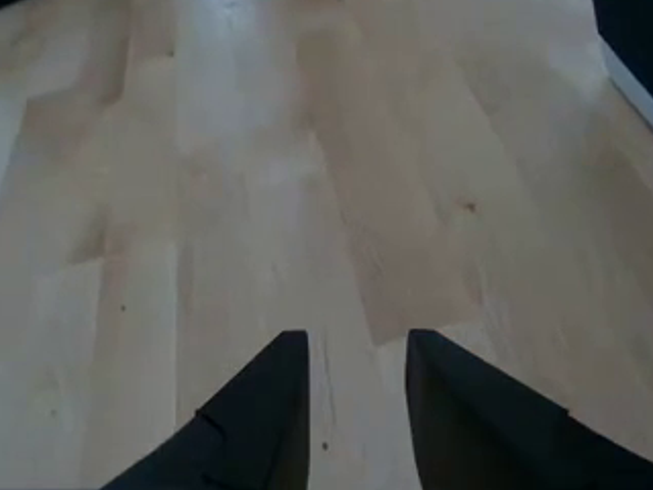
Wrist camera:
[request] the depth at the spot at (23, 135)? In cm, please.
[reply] Its depth is about 47.2 cm.
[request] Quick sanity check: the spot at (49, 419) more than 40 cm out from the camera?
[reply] nope
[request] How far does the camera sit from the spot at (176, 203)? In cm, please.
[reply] I'd estimate 36.8 cm.
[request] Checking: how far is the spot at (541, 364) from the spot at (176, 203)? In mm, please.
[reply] Estimated: 215 mm.
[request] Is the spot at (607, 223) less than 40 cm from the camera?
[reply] yep
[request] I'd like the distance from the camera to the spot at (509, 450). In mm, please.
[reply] 67 mm or so.
